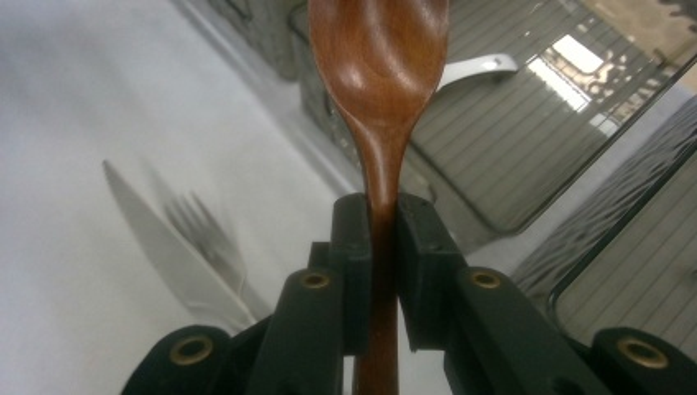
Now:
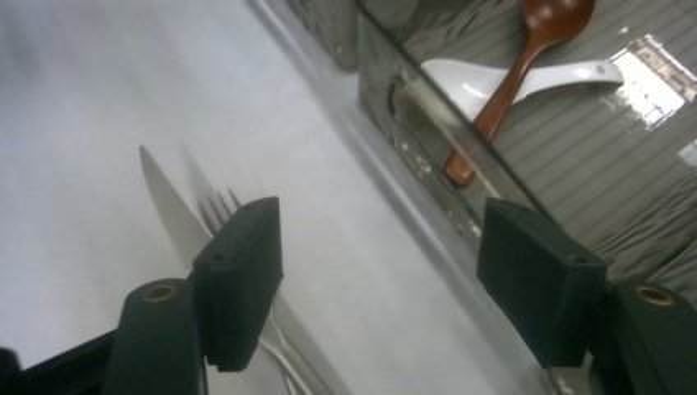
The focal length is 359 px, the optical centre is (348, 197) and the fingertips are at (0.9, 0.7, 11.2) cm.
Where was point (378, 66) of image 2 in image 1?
[314, 76]
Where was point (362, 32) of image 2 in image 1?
[296, 48]
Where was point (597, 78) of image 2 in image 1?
[497, 68]
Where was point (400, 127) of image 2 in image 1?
[337, 125]
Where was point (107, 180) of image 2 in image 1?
[73, 194]
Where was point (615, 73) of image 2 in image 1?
[510, 63]
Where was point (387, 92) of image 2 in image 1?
[323, 97]
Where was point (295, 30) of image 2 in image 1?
[239, 47]
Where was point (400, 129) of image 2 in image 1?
[338, 126]
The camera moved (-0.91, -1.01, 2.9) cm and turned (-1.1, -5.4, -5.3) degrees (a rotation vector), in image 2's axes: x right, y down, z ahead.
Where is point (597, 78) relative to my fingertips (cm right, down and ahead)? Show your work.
Match in image 1: (497, 68)
Lens distortion: small
With the camera's turn undone = (497, 68) rotated by (1.1, 5.4, 5.3) degrees = (552, 71)
Parallax in x = 552 − 597 = -45 px
Pixels from centre = 552 − 348 = 204 px
Depth = (focal length × move right − pixels from centre × move ahead) ÷ parallax = (359 × (-0.91) − 204 × 2.9) ÷ (-45) = (-326.69 − 591.6) ÷ (-45) = -918.29 ÷ (-45) = 20.4 cm
Right of the camera ≈ 14.4 cm
Down from the camera ≈ -6.9 cm
Offset = (right, down, depth) − fingertips = (14.4, -6.9, 20.4) − (0.9, 0.7, 11.2) = (13.5, -7.6, 9.2) cm
Between the fingers? no
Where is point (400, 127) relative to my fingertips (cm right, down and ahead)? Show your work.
Match in image 1: (337, 125)
Lens distortion: small
With the camera's turn undone = (337, 125) rotated by (1.1, 5.4, 5.3) degrees = (378, 118)
Parallax in x = 378 − 400 = -22 px
Pixels from centre = 378 − 348 = 30 px
Depth = (focal length × move right − pixels from centre × move ahead) ÷ parallax = (359 × (-0.91) − 30 × 2.9) ÷ (-22) = (-326.69 − 87) ÷ (-22) = -413.69 ÷ (-22) = 18.8 cm
Right of the camera = (x − centre x) × depth ÷ focal length = (400 − 348) × 18.8 ÷ 359 = 2.7 cm
Down from the camera = (y − centre y) × depth ÷ focal length = (127 − 197) × 18.8 ÷ 359 = -3.7 cm
Offset = (right, down, depth) − fingertips = (2.7, -3.7, 18.8) − (0.9, 0.7, 11.2) = (1.8, -4.4, 7.6) cm
Between the fingers? no
